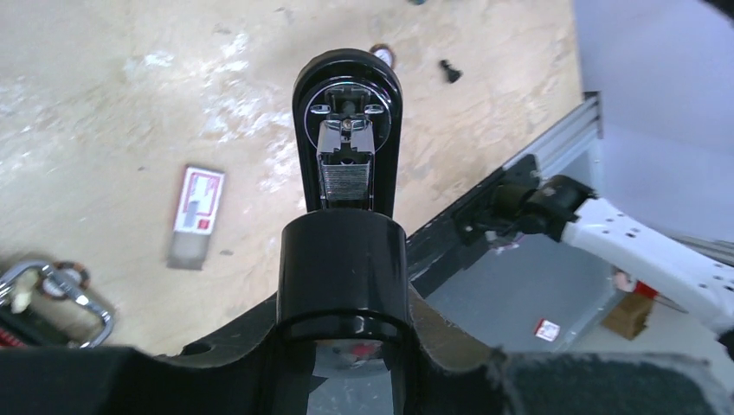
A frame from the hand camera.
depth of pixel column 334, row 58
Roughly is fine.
Roughly 0.11 metres
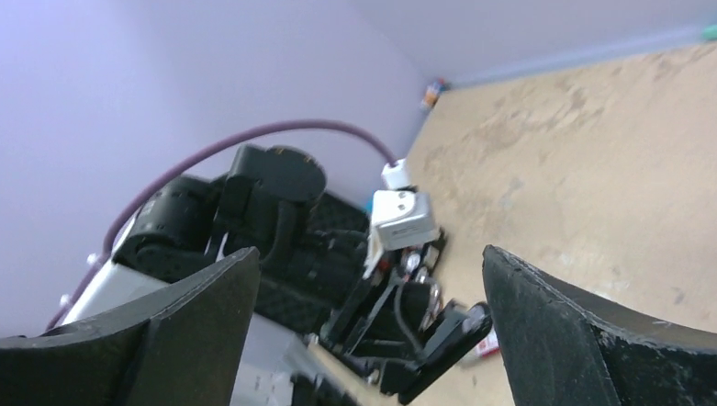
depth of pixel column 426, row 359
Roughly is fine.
Roughly 0.38 metres
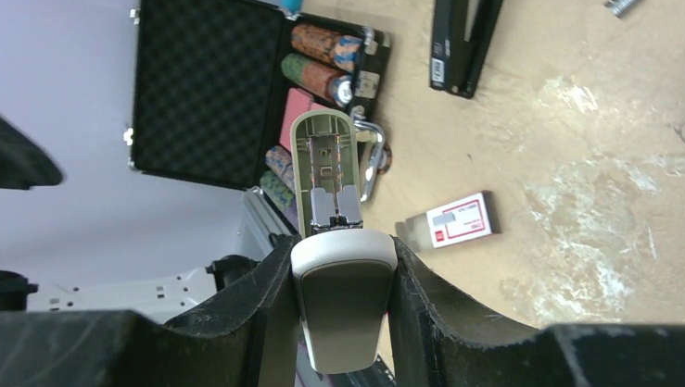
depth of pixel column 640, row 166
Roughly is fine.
Roughly 0.25 metres
